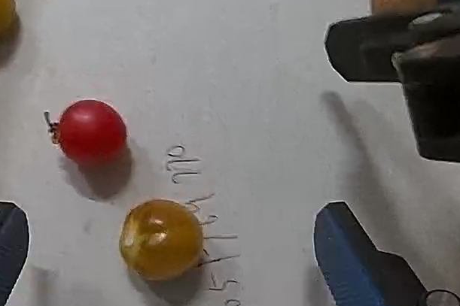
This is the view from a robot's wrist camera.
**Give a pixel on a yellow tomato, and its distance along the optical axis in inches. If it isn't there, say None.**
(162, 239), 4.6 inches

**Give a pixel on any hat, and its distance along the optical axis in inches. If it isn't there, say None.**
None

